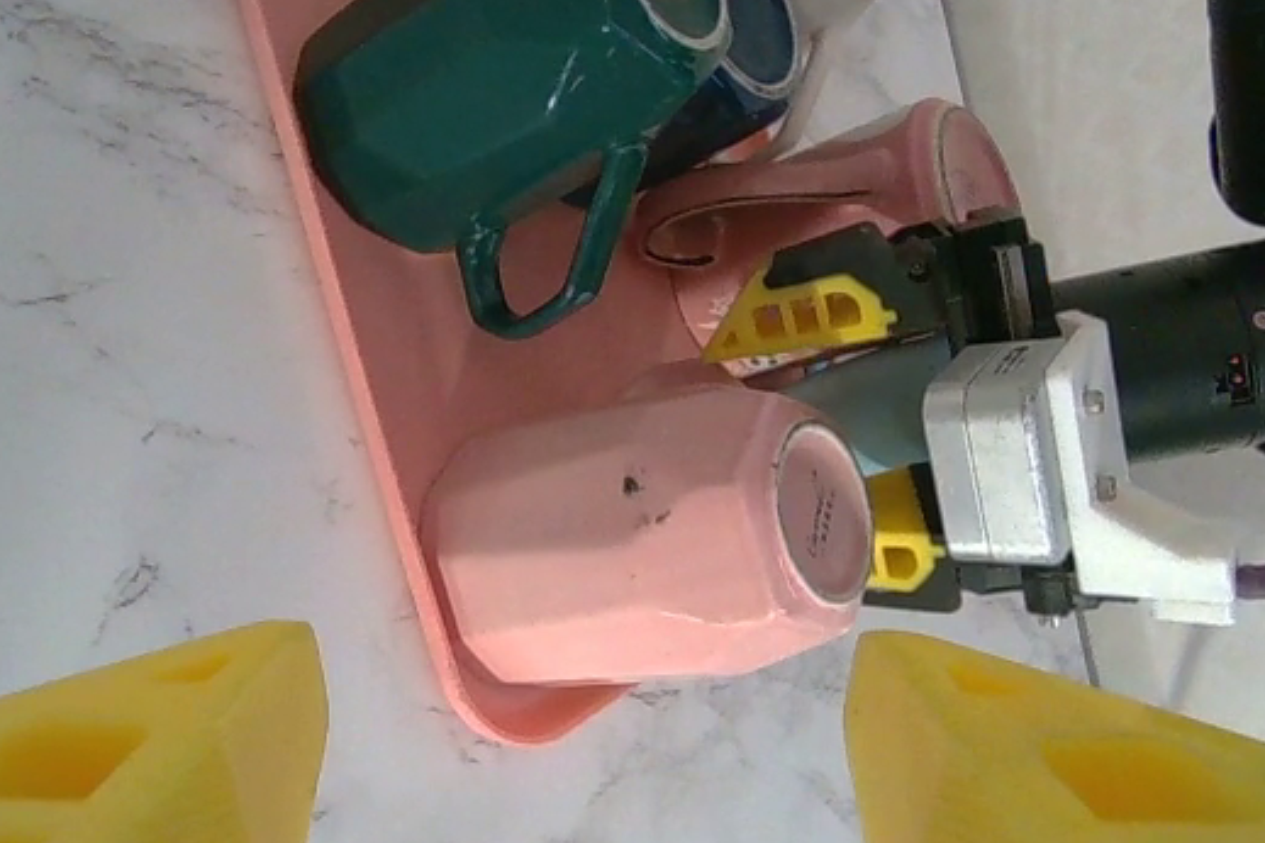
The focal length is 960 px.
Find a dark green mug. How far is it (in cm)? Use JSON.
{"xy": [510, 71], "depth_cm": 24.0}
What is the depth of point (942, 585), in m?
0.274
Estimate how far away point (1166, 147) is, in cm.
70.3
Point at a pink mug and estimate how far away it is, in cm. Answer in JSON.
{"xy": [661, 534], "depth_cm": 22.8}
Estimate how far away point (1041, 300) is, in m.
0.248
